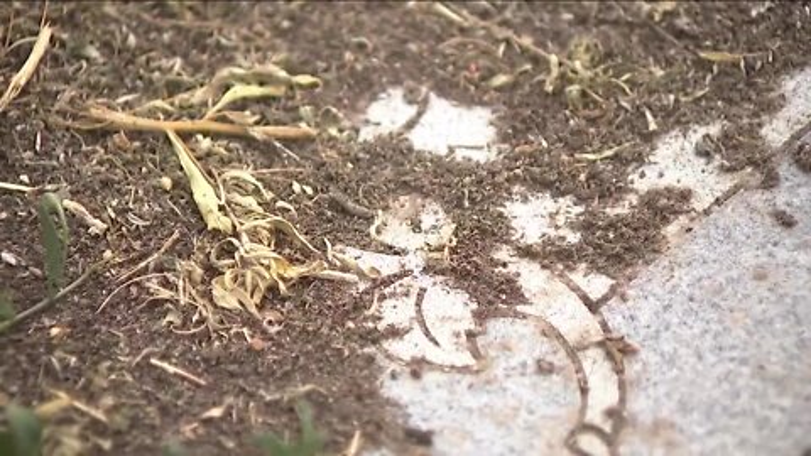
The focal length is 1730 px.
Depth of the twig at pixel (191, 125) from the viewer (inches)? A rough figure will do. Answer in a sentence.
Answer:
The estimated depth of the twig at pixel (191, 125) from the camera is 30 in.
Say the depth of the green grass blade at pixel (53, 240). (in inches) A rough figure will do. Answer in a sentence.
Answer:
Judging by eye, the green grass blade at pixel (53, 240) is 26 in from the camera.
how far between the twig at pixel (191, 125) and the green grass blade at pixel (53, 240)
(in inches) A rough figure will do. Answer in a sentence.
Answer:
The distance separating the twig at pixel (191, 125) and the green grass blade at pixel (53, 240) is roughly 4 in.
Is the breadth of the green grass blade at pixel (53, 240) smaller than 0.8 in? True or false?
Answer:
true
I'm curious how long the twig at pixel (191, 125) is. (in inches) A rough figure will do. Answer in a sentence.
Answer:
The length of the twig at pixel (191, 125) is about 4 in.
